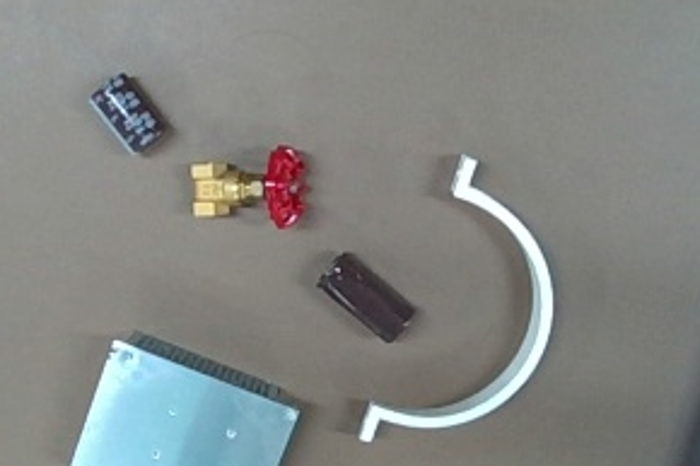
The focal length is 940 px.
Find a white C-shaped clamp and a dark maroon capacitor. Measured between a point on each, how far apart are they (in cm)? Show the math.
White C-shaped clamp: pixel (505, 387), depth ≈ 60.8 cm
Dark maroon capacitor: pixel (348, 281), depth ≈ 60.8 cm
Gap across the image ≈ 12.3 cm
Depth gap = 60.8 − 60.8 = 0.0 cm
Distance = √(gap across the image² + depth gap²) = √(12.3² + 0.0²) = 12.3 cm
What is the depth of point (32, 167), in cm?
63.7
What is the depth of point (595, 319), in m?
0.620
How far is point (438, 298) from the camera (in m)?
0.628
